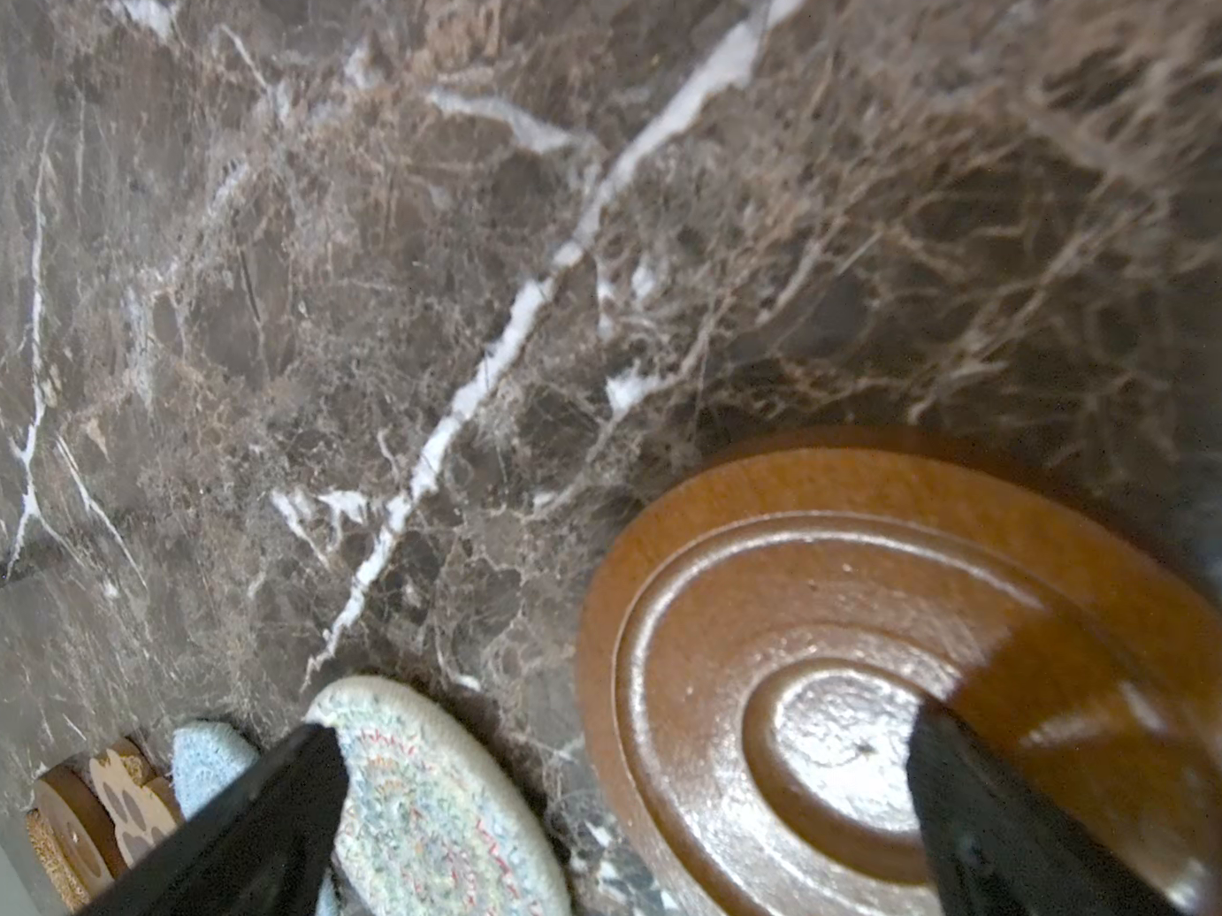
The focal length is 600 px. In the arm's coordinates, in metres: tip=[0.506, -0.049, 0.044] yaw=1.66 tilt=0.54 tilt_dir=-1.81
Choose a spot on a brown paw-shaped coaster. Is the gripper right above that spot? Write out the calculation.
Brown paw-shaped coaster: at (136, 796)
Where the gripper would land: (669, 678)
Offset right in the picture: about -0.302 m
Offset up in the picture: about -0.193 m
Picture right, in the arm's axes = (cos(yaw), sin(yaw)) = (cos(1.66), sin(1.66)) = (-0.089, 0.996)
Picture up, in the arm's axes = (-sin(yaw), cos(yaw)) = (-0.996, -0.089)
Move = offset right * picture right + offset up * picture up = -0.302 * (-0.089, 0.996) + (-0.193) * (-0.996, -0.089) = (0.219, -0.284) m
Target = tip + move = (0.506, -0.049) + (0.219, -0.284) = (0.725, -0.333) m
Length of the move = sqrt(0.219^2 + (-0.284)^2) = 0.359 m
Lined up (within 0.02 m)? 0.359 >= 0.02, so no
